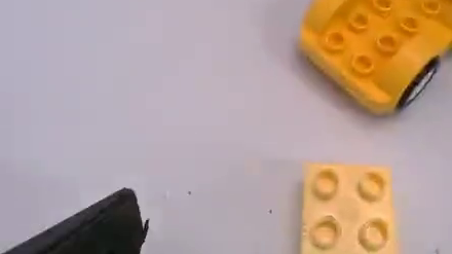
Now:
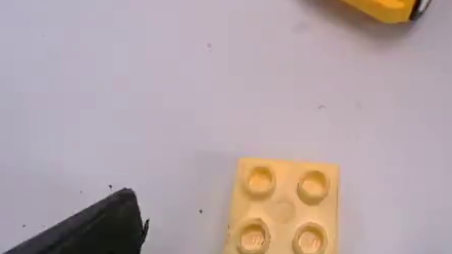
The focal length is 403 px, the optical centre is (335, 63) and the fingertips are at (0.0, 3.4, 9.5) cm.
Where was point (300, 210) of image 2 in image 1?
[363, 207]
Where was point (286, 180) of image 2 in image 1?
[348, 182]
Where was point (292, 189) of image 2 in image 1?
[354, 189]
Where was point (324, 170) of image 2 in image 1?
[379, 172]
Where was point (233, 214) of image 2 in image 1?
[307, 212]
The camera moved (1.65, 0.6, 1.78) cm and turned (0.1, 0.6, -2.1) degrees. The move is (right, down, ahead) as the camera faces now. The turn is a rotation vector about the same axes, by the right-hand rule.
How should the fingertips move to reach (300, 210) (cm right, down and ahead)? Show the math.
Match in image 1: (363, 207)
Lens distortion: small
Corrected for the turn = (363, 207) rotated by (-0.1, -0.6, 2.1) degrees = (353, 209)
Disparity in x = 353 - 300 = 53 px
Pixels from centre = 353 - 335 = 18 px
Depth = (focal length · move right - pixels from centre · move ahead) / disparity = (403 · 1.65 - 18 · 1.78) / 53 = (664.95 - 32.04) / 53 = 632.91 / 53 = 11.9 cm
Right of the camera = (x - centre x) · depth / focal length = (300 - 335) · 11.9 / 403 = -1.0 cm
Down from the camera = (y - centre y) · depth / focal length = (210 - 63) · 11.9 / 403 = 4.3 cm
Offset = (right, down, depth) - fingertips = (-1.0, 4.3, 11.9) - (0.0, 3.4, 9.5) = (-1.0, 0.9, 2.4) cm
Between the fingers? no
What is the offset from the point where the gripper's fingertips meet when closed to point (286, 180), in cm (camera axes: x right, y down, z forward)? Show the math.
Match in image 1: (348, 182)
Lens distortion: small
Corrected for the turn = (348, 182) rotated by (-0.1, -0.6, 2.1) degrees = (339, 183)
Disparity in x = 339 - 286 = 53 px
Pixels from centre = 339 - 335 = 4 px
Depth = (focal length · move right - pixels from centre · move ahead) / disparity = (403 · 1.65 - 4 · 1.78) / 53 = (664.95 - 7.12) / 53 = 657.83 / 53 = 12.4 cm
Right of the camera = (x - centre x) · depth / focal length = (286 - 335) · 12.4 / 403 = -1.5 cm
Down from the camera = (y - centre y) · depth / focal length = (180 - 63) · 12.4 / 403 = 3.6 cm
Offset = (right, down, depth) - fingertips = (-1.5, 3.6, 12.4) - (0.0, 3.4, 9.5) = (-1.5, 0.2, 2.9) cm
Between the fingers? no
